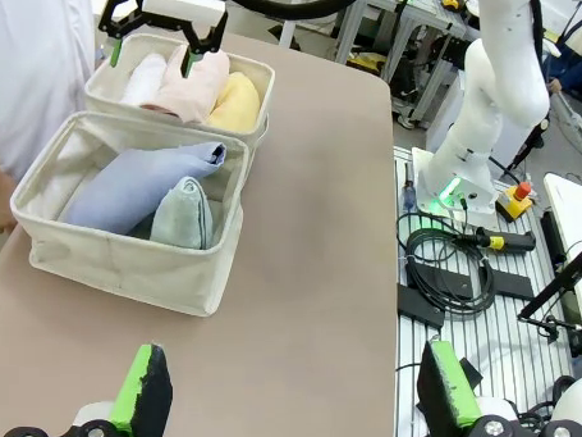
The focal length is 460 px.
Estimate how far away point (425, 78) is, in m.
2.70
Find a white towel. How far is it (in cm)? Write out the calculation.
Pixel: (184, 223)
Edges: (159, 208), (211, 216)
Size in pixels = √((211 − 159)² + (216 − 208)²) = 53 px
Physical size ≈ 6.1 cm
Distance from the camera = focal length × physical size ÷ size in pixels = 460 × 6.1 ÷ 53 = 52.9 cm
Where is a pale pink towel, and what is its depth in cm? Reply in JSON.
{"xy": [187, 98], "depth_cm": 65.2}
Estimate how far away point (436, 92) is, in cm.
261.6
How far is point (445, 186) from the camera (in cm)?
107.2
